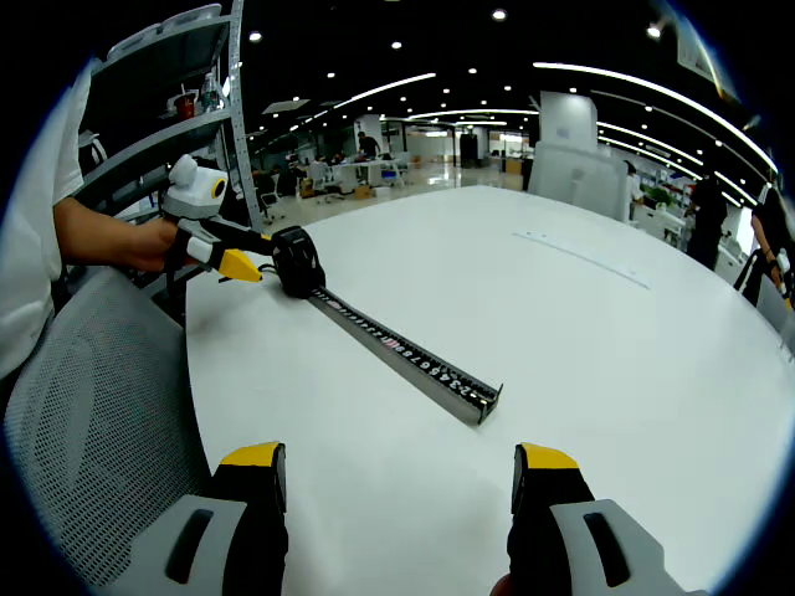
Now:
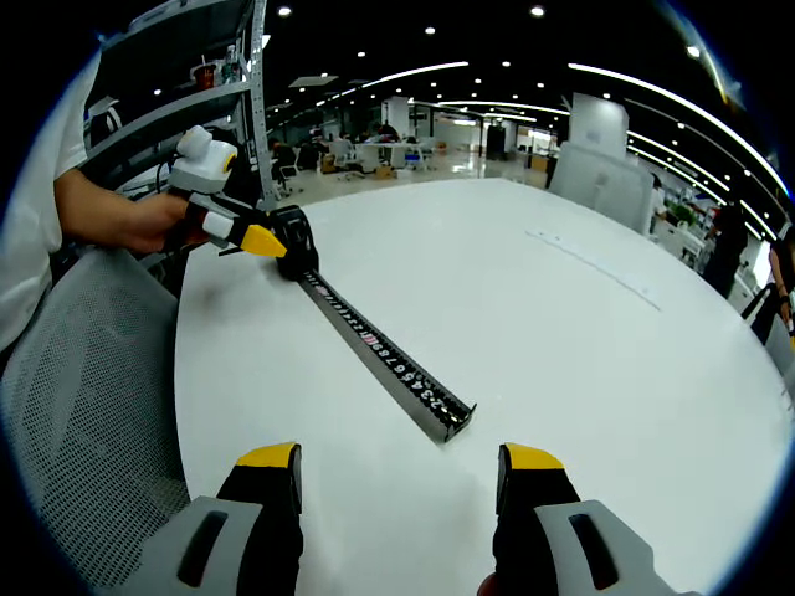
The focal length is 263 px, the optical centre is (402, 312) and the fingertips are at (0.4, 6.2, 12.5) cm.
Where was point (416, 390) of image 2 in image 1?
[445, 382]
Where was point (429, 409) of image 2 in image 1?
[460, 396]
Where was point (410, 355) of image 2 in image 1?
[432, 352]
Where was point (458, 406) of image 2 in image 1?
[485, 390]
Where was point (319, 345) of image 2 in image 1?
[337, 356]
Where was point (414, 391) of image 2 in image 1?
[443, 383]
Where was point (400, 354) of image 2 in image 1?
[423, 352]
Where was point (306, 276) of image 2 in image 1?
[314, 293]
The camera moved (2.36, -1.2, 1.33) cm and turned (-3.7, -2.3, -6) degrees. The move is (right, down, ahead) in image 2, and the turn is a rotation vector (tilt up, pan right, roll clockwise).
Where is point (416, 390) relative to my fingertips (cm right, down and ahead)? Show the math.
Same point in image 1: (445, 382)
Lens distortion: small
Without the rotation = (445, 382) rotated by (3.7, 2.3, 6) degrees = (449, 369)
Shift in x = 449 - 416 = 33 px
Pixels from centre = 449 - 402 = 47 px
Depth = (focal length · move right - pixels from centre · move ahead) / shift = (263 · 2.36 - 47 · 1.33) / 33 = (620.68 - 62.51) / 33 = 558.17 / 33 = 16.9 cm
Right of the camera = (x - centre x) · depth / focal length = (416 - 402) · 16.9 / 263 = 0.9 cm
Down from the camera = (y - centre y) · depth / focal length = (390 - 312) · 16.9 / 263 = 5.0 cm
From the fingertips = (right, down, depth) - fingertips = (0.9, 5.0, 16.9) - (0.4, 6.2, 12.5) = (0.5, -1.2, 4.4) cm
Between the fingers? no
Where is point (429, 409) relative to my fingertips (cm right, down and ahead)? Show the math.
Same point in image 1: (460, 396)
Lens distortion: small
Without the rotation = (460, 396) rotated by (3.7, 2.3, 6) degrees = (462, 384)
Shift in x = 462 - 429 = 33 px
Pixels from centre = 462 - 402 = 60 px
Depth = (focal length · move right - pixels from centre · move ahead) / shift = (263 · 2.36 - 60 · 1.33) / 33 = (620.68 - 79.8) / 33 = 540.88 / 33 = 16.4 cm
Right of the camera ≈ 1.8 cm
Down from the camera ≈ 6.3 cm
From the fingertips = (right, down, depth) - fingertips = (1.8, 6.3, 16.4) - (0.4, 6.2, 12.5) = (1.4, 0.1, 3.9) cm
Between the fingers? no
